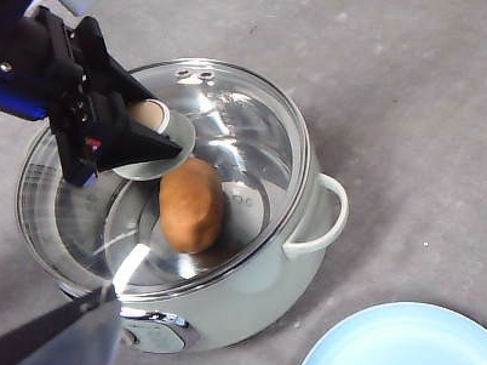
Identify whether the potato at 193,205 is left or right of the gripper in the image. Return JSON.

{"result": "left"}

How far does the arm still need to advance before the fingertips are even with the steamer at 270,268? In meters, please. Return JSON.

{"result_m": 0.267}

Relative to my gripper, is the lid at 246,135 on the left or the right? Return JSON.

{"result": "left"}

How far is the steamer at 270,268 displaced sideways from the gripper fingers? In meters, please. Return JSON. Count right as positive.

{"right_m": -0.035}

